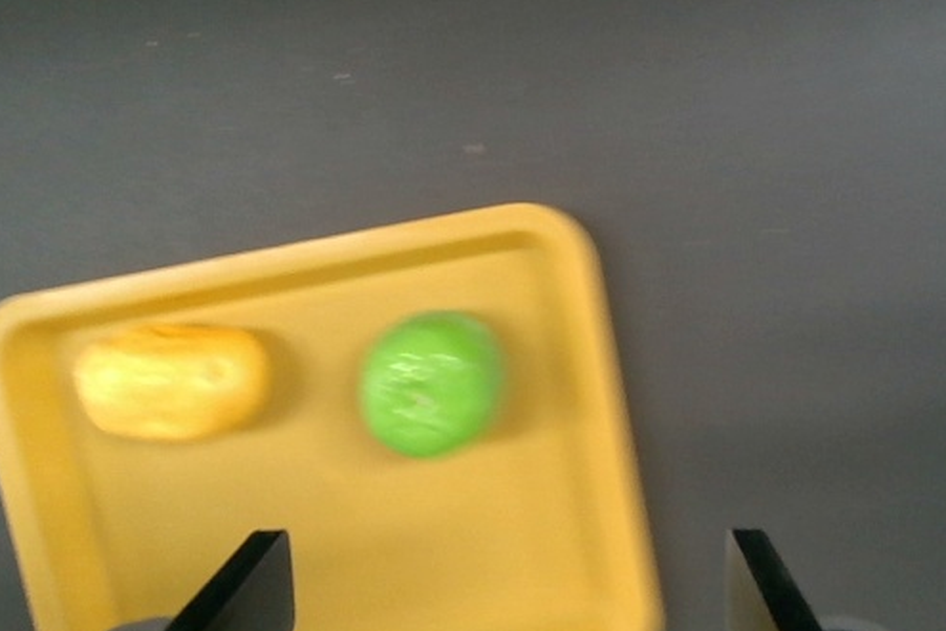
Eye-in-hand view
Question: Which side edge of the image, right or left, would the potato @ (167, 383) reach first if pushed sideways along the shortest route out?
Answer: Left.

Question: If the potato gets towed away from the middle of the image, which side goes last, left or right?
Answer: Right.

